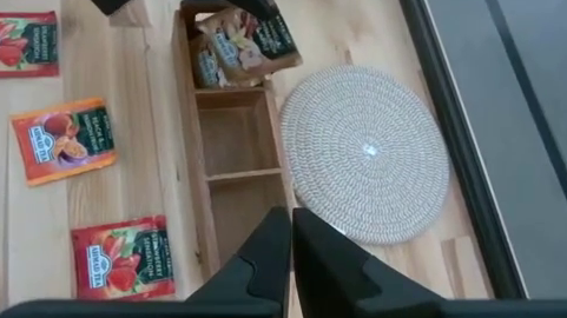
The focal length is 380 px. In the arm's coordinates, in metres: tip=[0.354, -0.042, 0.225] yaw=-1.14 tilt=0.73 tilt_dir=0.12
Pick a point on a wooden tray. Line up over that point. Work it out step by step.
Wooden tray: pixel (232, 139)
Going straight down, the gripper lands at: (191, 263)
Error right in the picture: about 0.033 m
Error up in the picture: about 0.114 m
Picture right, in the arm's axes = (cos(yaw), sin(yaw)) = (cos(-1.14), sin(-1.14)) = (0.418, -0.909)
Picture up, in the arm's axes = (-sin(yaw), cos(yaw)) = (0.909, 0.418)
Move = error right * picture right + error up * picture up = 0.033 * (0.418, -0.909) + 0.114 * (0.909, 0.418) = (0.117, 0.018) m
Goal = tip + move = (0.354, -0.042) + (0.117, 0.018) = (0.471, -0.024) m
Length of the move = sqrt(0.117^2 + 0.018^2) = 0.118 m
Lined up already (within 0.02 m)? 0.118 >= 0.02, so no
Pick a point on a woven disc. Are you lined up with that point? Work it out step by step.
Woven disc: pixel (363, 141)
Going straight down, the gripper lands at: (191, 263)
Error right in the picture: about 0.172 m
Error up in the picture: about 0.125 m
Picture right, in the arm's axes = (cos(yaw), sin(yaw)) = (cos(-1.14), sin(-1.14)) = (0.418, -0.909)
Picture up, in the arm's axes = (-sin(yaw), cos(yaw)) = (0.909, 0.418)
Move = error right * picture right + error up * picture up = 0.172 * (0.418, -0.909) + 0.125 * (0.909, 0.418) = (0.186, -0.104) m
Goal = tip + move = (0.354, -0.042) + (0.186, -0.104) = (0.540, -0.146) m
Length of the move = sqrt(0.186^2 + (-0.104)^2) = 0.213 m
Lined up (within 0.02 m)? 0.213 >= 0.02, so no
